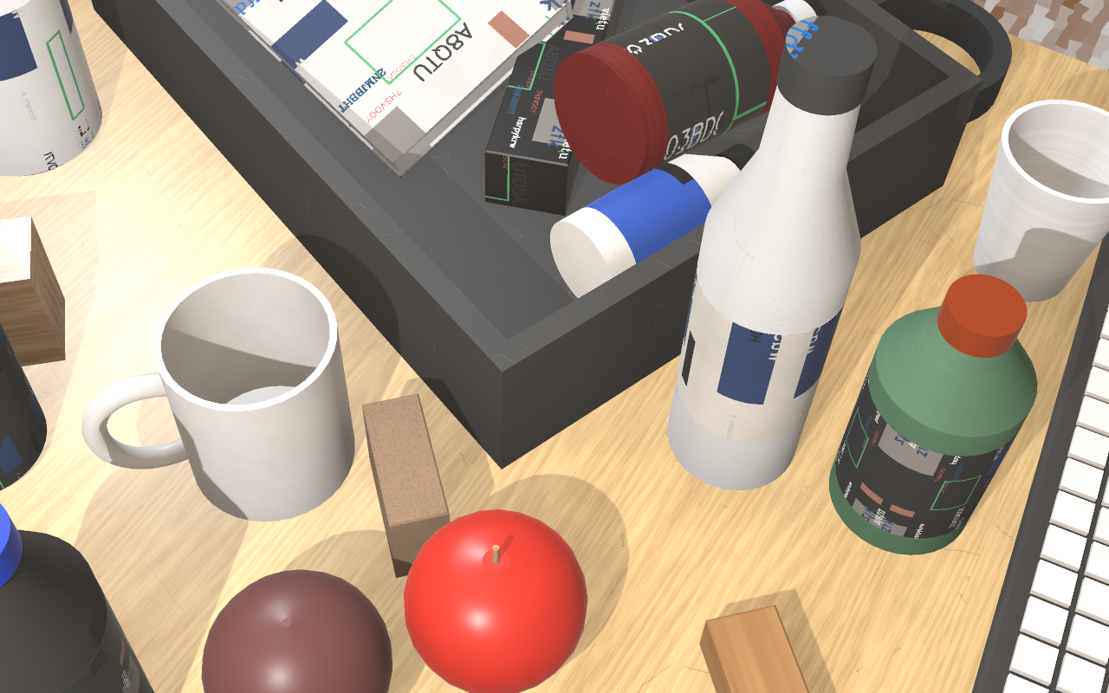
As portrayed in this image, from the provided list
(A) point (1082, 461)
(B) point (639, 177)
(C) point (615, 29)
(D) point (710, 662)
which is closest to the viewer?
(D) point (710, 662)

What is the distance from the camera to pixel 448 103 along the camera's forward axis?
69.7 cm

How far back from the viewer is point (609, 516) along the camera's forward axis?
59.1 centimetres

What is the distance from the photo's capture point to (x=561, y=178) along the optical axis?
673 mm

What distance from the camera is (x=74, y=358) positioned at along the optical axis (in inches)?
24.92

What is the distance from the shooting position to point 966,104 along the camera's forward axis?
26.37 inches

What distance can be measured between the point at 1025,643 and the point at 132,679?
35.0 centimetres

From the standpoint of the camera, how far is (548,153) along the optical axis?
66.9 centimetres

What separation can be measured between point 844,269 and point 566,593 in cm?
16.1

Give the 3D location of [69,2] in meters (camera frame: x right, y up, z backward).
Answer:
(-0.288, 0.204, -0.790)

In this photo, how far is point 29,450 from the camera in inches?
22.93

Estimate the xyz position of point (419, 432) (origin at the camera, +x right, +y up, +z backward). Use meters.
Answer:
(-0.057, -0.036, -0.560)

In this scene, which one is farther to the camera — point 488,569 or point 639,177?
point 639,177

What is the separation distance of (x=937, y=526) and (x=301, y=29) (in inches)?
16.39

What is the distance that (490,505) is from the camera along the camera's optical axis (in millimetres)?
592

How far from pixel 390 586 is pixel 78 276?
23.7 cm

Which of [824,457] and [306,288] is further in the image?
[824,457]

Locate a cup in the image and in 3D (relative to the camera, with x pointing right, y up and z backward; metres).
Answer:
(1036, 216), at (0.225, 0.060, -0.621)
